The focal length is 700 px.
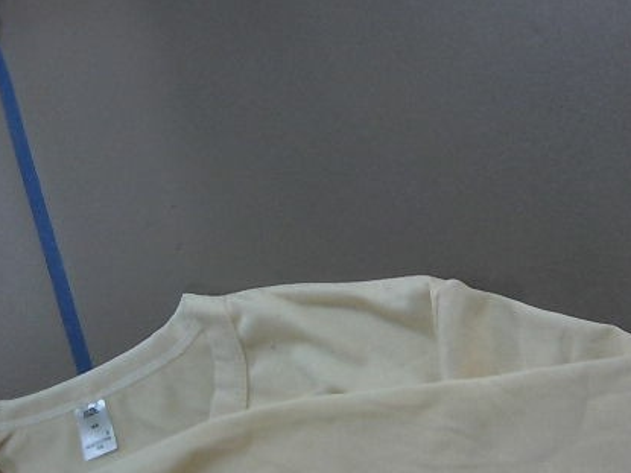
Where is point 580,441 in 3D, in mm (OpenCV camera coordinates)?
(103, 80, 268)

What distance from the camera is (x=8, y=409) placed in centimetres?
39.4

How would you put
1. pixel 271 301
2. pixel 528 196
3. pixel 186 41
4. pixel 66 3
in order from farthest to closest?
1. pixel 66 3
2. pixel 186 41
3. pixel 271 301
4. pixel 528 196

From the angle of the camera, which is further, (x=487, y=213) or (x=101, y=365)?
(x=101, y=365)

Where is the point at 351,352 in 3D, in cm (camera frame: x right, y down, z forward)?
(1.6, 5.0, 30.4)

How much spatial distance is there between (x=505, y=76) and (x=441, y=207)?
0.203 ft

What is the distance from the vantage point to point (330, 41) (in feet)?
1.071

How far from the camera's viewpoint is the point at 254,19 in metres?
0.344

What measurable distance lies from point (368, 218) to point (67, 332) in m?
0.177

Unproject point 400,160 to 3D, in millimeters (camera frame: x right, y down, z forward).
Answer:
(38, -34, 308)

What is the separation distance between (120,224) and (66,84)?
8.6cm

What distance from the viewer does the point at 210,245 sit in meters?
0.348

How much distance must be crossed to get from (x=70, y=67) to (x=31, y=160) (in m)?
0.055

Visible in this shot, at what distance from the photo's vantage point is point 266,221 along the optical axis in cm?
33.5

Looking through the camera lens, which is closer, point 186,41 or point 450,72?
point 450,72

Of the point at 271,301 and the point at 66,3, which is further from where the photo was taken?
the point at 66,3

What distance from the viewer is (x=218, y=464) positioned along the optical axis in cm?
33.5

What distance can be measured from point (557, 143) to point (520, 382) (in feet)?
0.321

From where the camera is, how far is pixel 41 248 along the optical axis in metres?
0.392

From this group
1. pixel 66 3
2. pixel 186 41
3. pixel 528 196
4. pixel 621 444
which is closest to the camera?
pixel 621 444

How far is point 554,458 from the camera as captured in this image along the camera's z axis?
0.273 meters

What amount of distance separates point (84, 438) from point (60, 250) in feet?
0.322

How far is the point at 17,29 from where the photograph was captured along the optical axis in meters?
0.407
